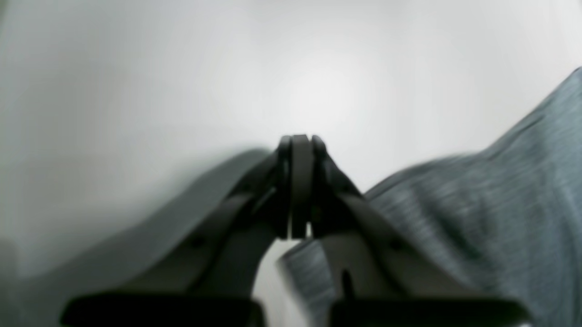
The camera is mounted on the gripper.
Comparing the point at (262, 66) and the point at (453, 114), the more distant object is the point at (453, 114).
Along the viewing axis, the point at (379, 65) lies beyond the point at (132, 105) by 51 mm.
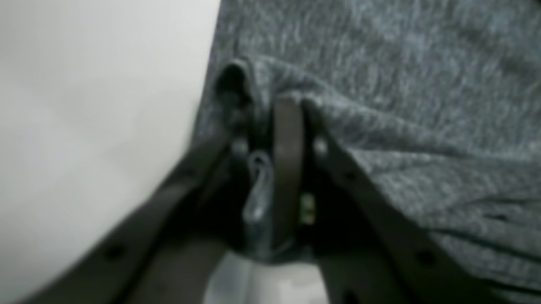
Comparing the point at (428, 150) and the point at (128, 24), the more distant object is the point at (428, 150).
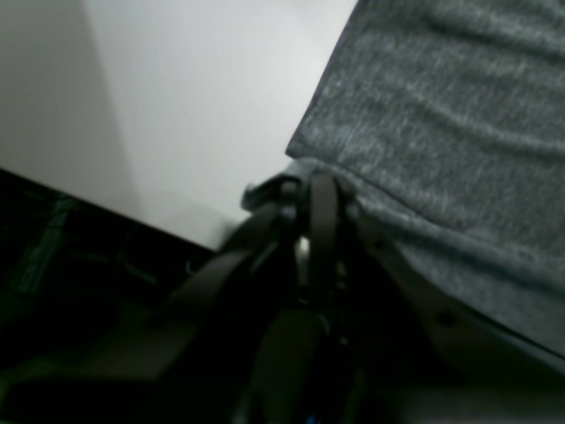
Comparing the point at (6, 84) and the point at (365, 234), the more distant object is the point at (6, 84).
